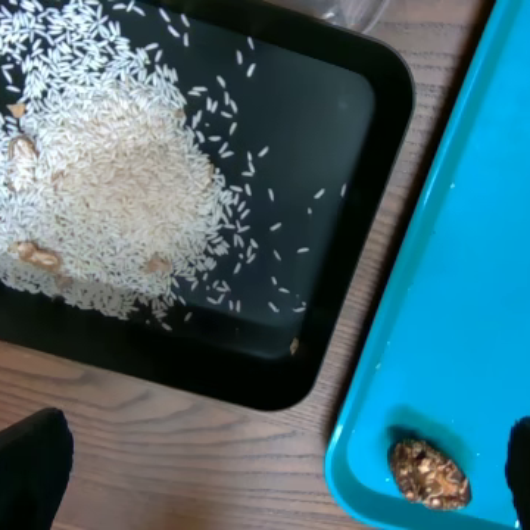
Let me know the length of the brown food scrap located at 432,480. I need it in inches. 2.2
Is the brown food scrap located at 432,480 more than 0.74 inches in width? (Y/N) Y.
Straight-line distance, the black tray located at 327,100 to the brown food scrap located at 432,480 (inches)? 8.7
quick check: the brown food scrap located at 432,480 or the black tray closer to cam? black tray
